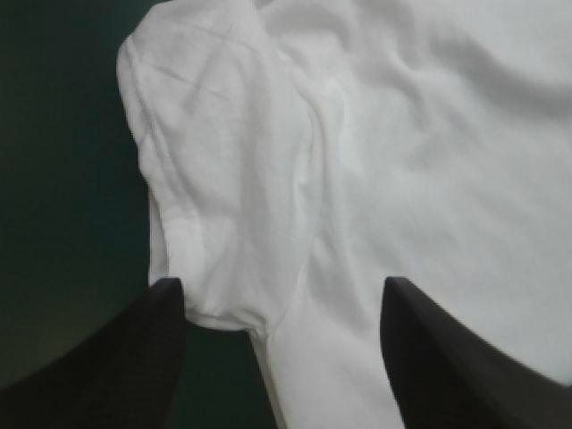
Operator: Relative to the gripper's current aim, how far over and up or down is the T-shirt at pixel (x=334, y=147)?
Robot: 0.028 m to the right and 0.010 m up
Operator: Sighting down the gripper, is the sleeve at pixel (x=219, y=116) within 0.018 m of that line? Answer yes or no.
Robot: no
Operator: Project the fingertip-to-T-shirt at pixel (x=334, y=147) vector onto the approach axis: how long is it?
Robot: 0.133 m
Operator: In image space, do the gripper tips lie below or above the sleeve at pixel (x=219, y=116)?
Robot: below
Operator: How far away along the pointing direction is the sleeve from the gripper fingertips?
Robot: 0.117 m
